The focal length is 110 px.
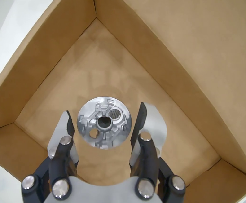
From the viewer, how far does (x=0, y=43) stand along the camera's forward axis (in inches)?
5.68

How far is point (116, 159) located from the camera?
19.3 centimetres

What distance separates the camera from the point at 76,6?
0.333 feet

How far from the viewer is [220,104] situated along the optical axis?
0.356 feet

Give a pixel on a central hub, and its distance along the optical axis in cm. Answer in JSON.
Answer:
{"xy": [104, 124], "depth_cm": 11.1}

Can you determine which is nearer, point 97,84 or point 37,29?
point 37,29

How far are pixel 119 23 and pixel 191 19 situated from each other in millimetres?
65

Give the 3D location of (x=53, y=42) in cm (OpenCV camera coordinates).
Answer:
(-7.5, -6.3, 11.3)

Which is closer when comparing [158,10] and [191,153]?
[158,10]

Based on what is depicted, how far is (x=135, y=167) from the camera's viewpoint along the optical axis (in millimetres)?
76

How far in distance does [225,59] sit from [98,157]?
0.20 meters

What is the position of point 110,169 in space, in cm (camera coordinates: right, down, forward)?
(-2.1, 12.0, 19.5)

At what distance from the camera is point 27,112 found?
0.16m

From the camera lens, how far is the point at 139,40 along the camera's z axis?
11.9 centimetres

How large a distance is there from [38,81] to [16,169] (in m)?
0.12

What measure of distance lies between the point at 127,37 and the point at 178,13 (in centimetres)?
5.7

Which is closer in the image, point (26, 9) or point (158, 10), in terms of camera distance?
point (158, 10)

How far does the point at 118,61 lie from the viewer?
164mm
